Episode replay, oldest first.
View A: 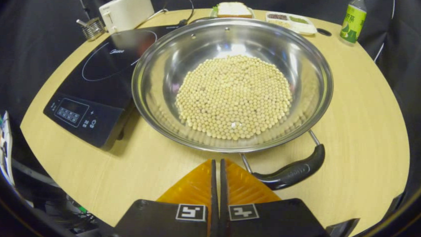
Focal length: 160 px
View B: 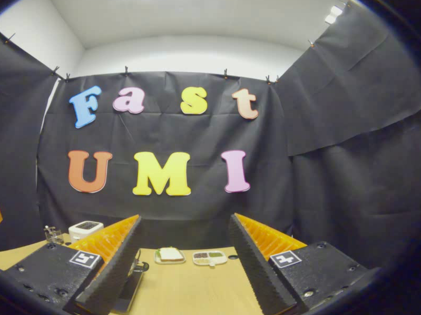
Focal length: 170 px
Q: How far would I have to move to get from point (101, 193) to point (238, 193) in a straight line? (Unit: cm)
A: 85.7
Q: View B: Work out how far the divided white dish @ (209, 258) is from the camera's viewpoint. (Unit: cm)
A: 69.1
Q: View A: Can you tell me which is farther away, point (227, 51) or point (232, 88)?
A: point (227, 51)
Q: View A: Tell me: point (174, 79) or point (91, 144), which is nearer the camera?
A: point (91, 144)
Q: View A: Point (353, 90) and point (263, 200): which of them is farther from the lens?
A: point (353, 90)
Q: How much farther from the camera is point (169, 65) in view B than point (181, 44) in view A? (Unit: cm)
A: 139.2
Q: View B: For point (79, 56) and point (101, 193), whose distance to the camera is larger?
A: point (79, 56)
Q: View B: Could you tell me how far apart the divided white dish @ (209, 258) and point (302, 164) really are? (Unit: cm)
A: 85.8
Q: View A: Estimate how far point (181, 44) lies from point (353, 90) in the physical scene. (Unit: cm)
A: 35.8
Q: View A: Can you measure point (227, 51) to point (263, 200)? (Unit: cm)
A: 28.6
